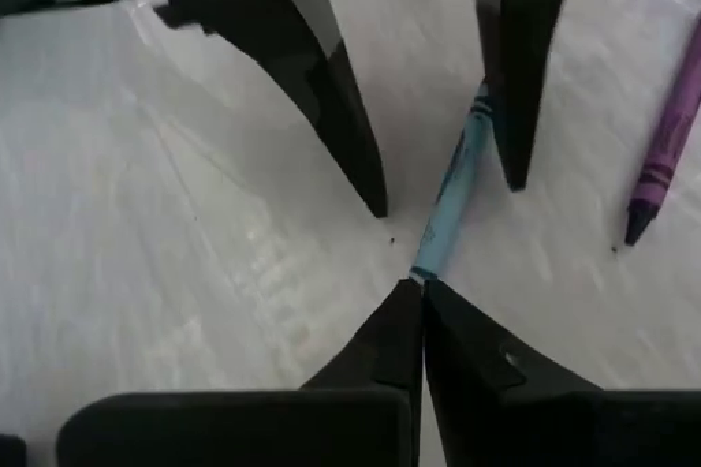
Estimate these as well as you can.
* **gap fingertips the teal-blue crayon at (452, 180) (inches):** 2.0
